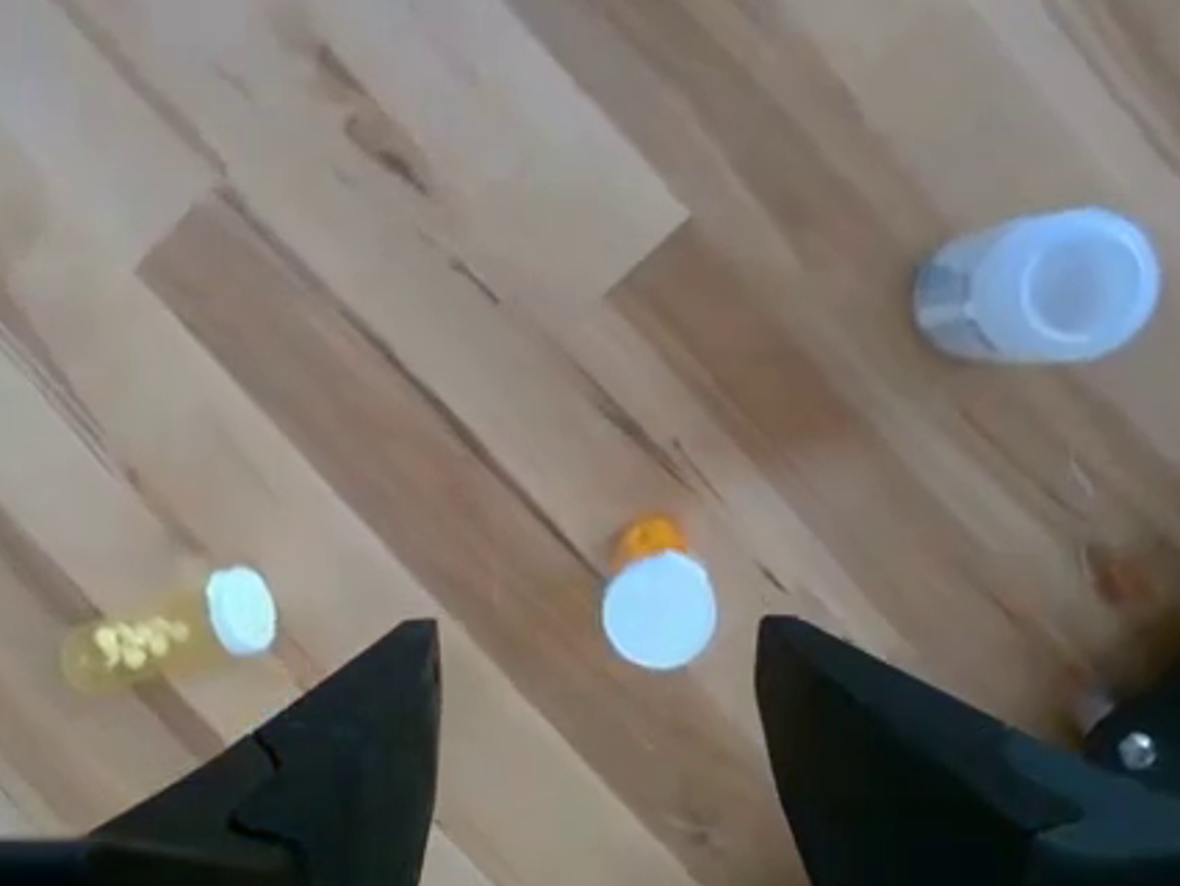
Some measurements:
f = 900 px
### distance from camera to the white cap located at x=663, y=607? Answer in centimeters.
That's 20.9 cm.

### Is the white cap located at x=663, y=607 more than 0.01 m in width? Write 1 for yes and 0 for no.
1

